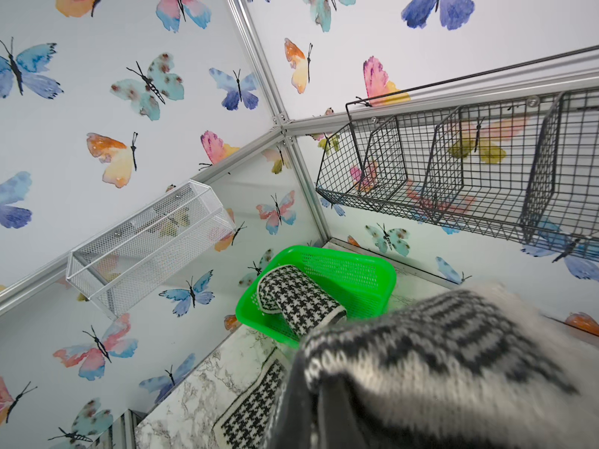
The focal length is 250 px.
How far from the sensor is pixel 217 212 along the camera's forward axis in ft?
1.71

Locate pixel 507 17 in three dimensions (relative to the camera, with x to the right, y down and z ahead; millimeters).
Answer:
(262, -243, 304)

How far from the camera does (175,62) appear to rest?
0.59 meters

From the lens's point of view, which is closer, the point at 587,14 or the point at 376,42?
the point at 587,14

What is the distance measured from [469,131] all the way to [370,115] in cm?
17.4

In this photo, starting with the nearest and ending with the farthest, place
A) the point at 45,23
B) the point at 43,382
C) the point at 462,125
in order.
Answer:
1. the point at 462,125
2. the point at 45,23
3. the point at 43,382

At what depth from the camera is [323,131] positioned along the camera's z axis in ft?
2.00

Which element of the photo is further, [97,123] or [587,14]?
[97,123]

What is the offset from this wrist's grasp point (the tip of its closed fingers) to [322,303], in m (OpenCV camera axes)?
(0.050, 0.118, 0.481)

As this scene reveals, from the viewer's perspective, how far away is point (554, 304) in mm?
454

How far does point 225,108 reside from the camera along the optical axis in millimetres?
674

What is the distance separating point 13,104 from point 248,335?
2.171 ft

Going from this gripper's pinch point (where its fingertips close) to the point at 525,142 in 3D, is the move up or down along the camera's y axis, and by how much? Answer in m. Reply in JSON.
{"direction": "up", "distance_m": 0.161}

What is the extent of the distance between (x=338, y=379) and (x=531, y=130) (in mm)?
439

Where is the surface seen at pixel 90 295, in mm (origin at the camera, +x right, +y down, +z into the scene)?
(-342, 109, 422)

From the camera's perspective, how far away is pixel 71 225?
545 millimetres

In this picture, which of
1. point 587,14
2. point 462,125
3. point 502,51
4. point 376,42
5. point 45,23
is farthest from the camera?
point 45,23

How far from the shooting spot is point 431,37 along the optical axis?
37.6 centimetres

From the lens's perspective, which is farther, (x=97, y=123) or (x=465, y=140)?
(x=97, y=123)

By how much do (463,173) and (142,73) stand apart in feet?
2.27

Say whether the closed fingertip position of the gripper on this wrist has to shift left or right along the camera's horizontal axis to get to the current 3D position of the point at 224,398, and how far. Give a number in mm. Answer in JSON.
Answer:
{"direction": "left", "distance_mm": 176}

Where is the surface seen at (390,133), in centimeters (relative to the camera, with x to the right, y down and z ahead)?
(17.5, -16.4, 47.6)

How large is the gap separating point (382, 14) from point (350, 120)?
168 mm

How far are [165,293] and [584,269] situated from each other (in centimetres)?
86.9

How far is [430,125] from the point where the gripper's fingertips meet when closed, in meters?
0.45

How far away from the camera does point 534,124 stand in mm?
328

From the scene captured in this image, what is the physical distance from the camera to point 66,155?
1.715 feet
